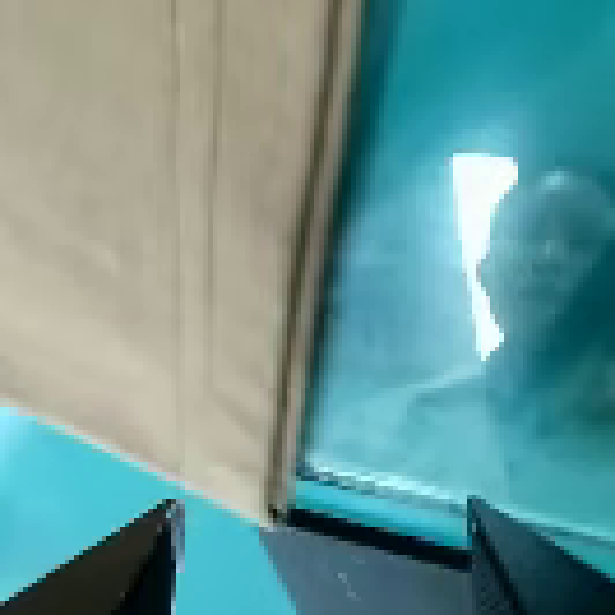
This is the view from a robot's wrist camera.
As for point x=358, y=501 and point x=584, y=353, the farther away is point x=358, y=501.
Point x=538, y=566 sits 13.9 centimetres from the camera.
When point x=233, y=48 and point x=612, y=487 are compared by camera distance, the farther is point x=612, y=487.
